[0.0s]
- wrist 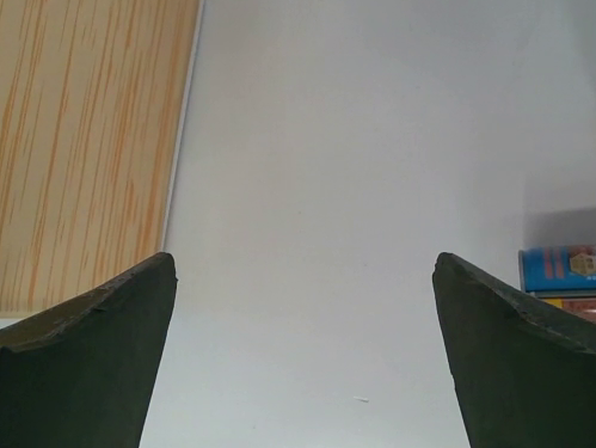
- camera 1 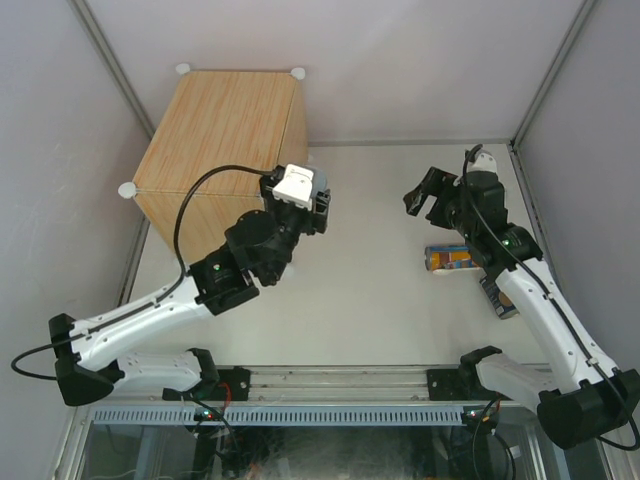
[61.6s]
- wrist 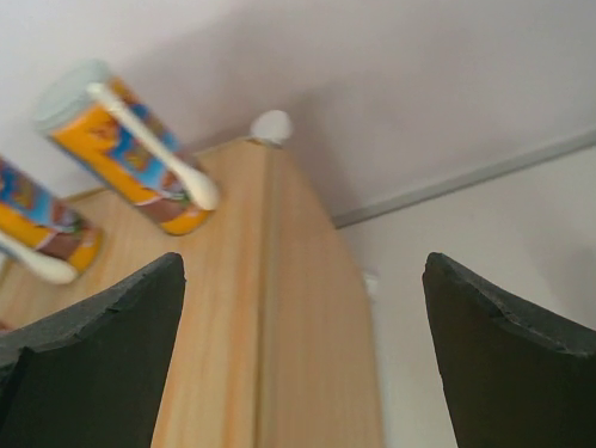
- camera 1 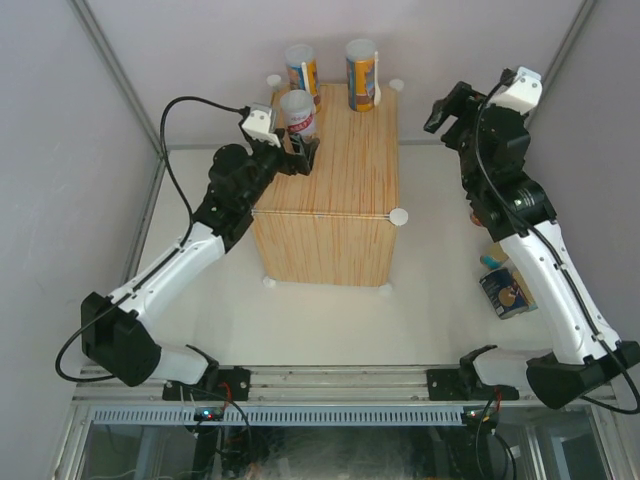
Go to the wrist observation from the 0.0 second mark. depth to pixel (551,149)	354 mm
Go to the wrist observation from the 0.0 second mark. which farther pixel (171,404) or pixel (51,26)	Pixel (171,404)
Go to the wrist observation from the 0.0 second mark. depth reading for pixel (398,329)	393 mm
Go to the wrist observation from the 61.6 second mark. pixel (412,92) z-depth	584 mm
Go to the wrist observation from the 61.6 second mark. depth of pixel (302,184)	471 mm
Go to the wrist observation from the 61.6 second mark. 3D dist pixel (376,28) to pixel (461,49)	111 mm
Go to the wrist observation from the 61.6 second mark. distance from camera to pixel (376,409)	529 mm
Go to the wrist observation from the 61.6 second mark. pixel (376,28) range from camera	510 mm
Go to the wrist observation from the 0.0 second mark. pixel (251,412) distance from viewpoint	447 mm
